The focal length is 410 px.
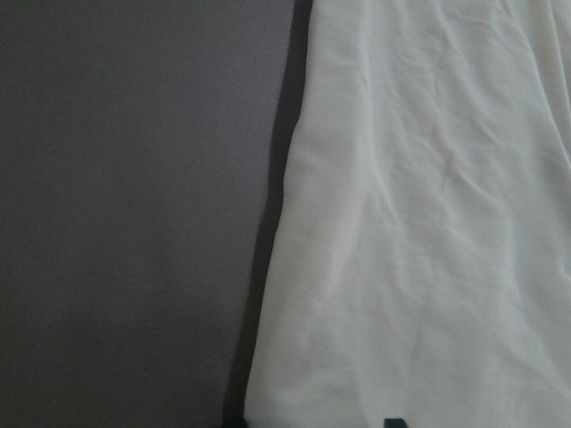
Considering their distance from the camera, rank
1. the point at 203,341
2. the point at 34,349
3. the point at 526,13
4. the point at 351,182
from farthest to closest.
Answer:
the point at 526,13 > the point at 351,182 > the point at 203,341 > the point at 34,349

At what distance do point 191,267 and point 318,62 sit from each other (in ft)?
0.34

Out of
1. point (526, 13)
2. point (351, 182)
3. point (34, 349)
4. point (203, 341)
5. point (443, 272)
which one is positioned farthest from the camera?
point (526, 13)

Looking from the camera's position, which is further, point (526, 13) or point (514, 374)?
point (526, 13)

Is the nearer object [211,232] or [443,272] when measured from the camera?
[211,232]

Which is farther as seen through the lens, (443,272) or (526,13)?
(526,13)

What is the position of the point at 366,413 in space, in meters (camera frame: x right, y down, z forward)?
(0.033, 0.080, 0.168)

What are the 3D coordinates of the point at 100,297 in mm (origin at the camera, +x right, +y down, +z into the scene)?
(-61, 27, 136)

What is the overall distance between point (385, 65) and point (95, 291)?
0.520 feet

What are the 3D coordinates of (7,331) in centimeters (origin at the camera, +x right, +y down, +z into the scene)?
(-8.3, 3.4, 12.4)

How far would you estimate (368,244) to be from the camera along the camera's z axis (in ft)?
0.59

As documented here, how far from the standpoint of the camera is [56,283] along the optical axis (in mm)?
131

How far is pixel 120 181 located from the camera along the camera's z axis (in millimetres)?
145

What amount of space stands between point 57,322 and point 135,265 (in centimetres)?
2.9

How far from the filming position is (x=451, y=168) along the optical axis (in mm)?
204

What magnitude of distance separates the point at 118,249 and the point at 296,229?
6.7 centimetres

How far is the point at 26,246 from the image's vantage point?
129 mm

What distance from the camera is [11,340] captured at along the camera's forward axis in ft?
0.41

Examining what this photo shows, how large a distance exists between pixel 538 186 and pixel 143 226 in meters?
0.21

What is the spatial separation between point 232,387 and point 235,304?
1.16 inches

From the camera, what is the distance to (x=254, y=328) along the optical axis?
15.9 cm

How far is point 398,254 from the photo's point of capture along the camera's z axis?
0.18m

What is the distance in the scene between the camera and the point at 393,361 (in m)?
0.18
